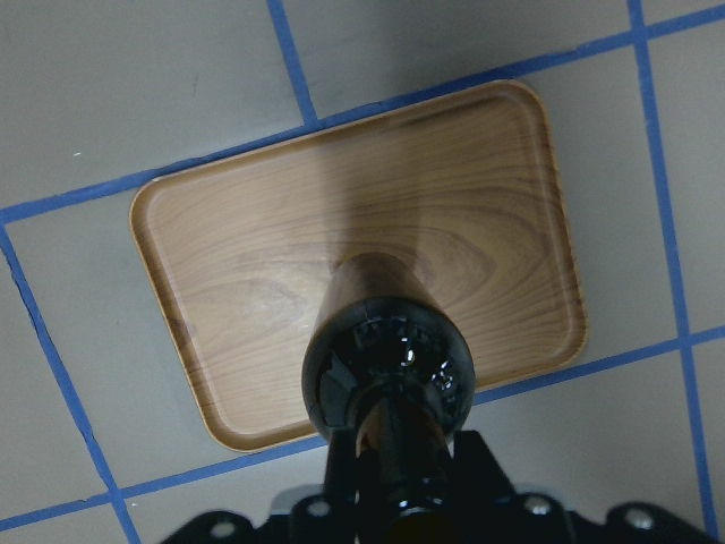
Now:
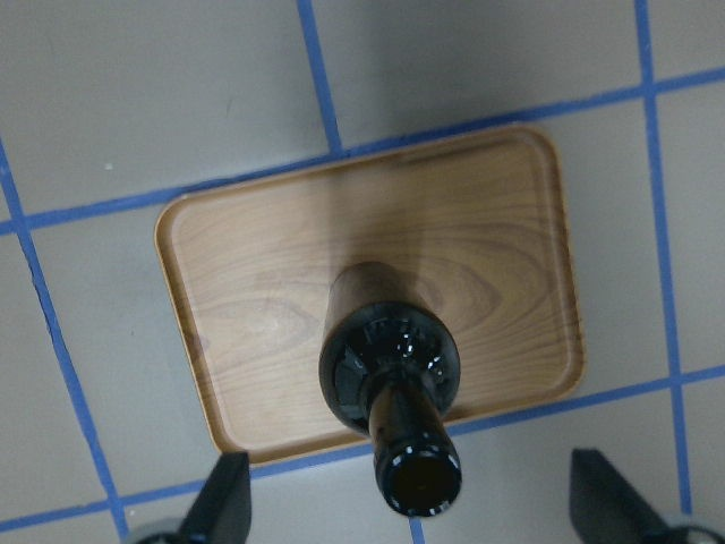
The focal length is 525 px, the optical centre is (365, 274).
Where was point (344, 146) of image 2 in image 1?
[319, 116]
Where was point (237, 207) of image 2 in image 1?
[213, 188]
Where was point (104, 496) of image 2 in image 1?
[105, 489]
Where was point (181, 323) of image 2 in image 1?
[165, 310]
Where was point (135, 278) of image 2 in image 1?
[115, 267]
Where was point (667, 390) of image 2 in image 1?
[677, 352]
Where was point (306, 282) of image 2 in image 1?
[290, 261]
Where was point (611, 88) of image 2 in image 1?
[598, 35]
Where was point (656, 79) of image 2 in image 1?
[647, 25]
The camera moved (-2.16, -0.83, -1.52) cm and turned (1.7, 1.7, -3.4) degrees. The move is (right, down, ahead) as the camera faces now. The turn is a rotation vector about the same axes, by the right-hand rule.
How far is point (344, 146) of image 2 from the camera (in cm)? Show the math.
Same point in image 1: (319, 116)
Lens distortion: small
Without the rotation = (319, 116) rotated by (-1.7, -1.7, 3.4) degrees = (313, 130)
Disparity in x = 313 − 344 = -31 px
Pixels from centre = 313 − 365 = -52 px
Depth = (focal length × move right − pixels from centre × move ahead) ÷ disparity = (525 × (-2.16) − (-52) × (-1.52)) ÷ (-31) = (-1134 − 79.04) ÷ (-31) = -1213.04 ÷ (-31) = 39.1 cm
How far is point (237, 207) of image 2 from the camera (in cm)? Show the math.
Same point in image 1: (213, 188)
Lens distortion: small
Without the rotation = (213, 188) rotated by (-1.7, -1.7, 3.4) degrees = (202, 194)
Disparity in x = 202 − 237 = -35 px
Pixels from centre = 202 − 365 = -163 px
Depth = (focal length × move right − pixels from centre × move ahead) ÷ disparity = (525 × (-2.16) − (-163) × (-1.52)) ÷ (-35) = (-1134 − 247.76) ÷ (-35) = -1381.76 ÷ (-35) = 39.5 cm
